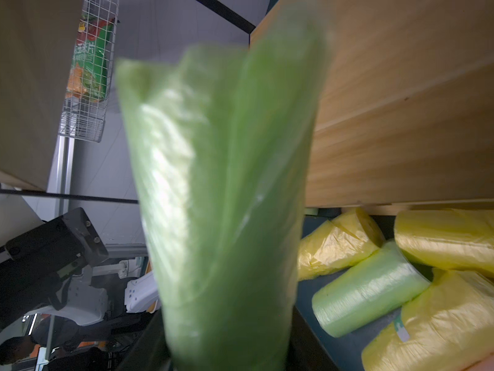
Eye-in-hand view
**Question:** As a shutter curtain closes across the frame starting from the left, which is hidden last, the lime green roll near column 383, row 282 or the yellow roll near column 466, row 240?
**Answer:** the yellow roll

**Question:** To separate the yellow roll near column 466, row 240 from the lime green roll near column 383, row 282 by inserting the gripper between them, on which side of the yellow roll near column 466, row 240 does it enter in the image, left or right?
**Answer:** left

